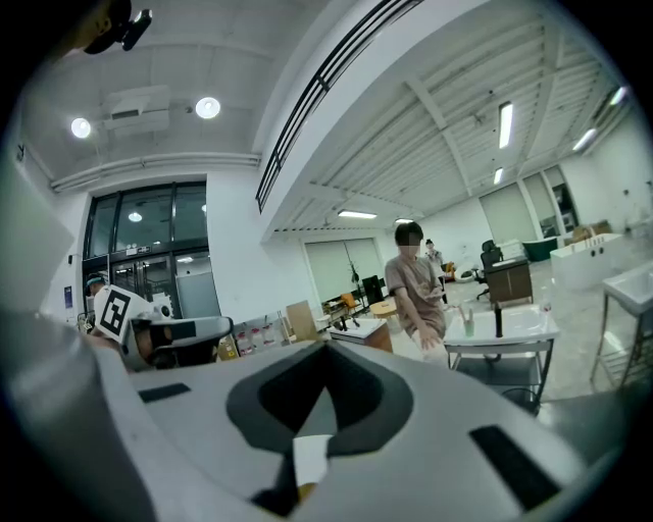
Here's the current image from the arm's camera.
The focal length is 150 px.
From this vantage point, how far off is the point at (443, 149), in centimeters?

Around 187.7cm.

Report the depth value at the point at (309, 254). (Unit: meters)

About 4.410m from the camera.

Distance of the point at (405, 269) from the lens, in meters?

That's 1.102m.

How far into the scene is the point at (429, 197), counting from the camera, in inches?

Roughly 153.8in.

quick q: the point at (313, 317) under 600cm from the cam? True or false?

True

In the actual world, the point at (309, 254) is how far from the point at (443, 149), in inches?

Roughly 154.0in in a straight line.

